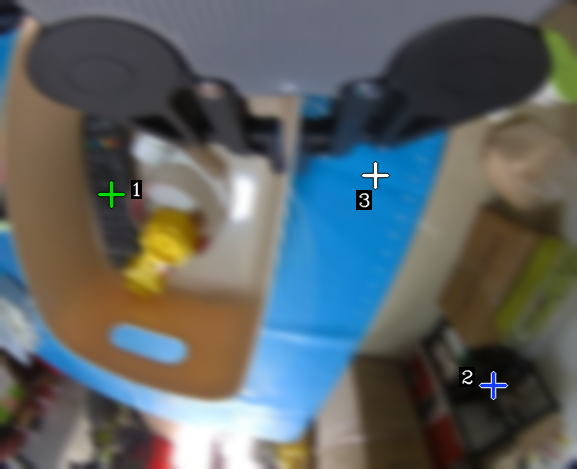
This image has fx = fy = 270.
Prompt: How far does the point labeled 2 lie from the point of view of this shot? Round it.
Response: About 56 centimetres from the camera.

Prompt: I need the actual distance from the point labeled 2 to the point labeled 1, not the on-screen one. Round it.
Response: Straight line: 103 centimetres.

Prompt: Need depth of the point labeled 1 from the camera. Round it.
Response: It's about 21 centimetres away.

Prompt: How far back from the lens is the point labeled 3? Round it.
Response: It's about 22 centimetres away.

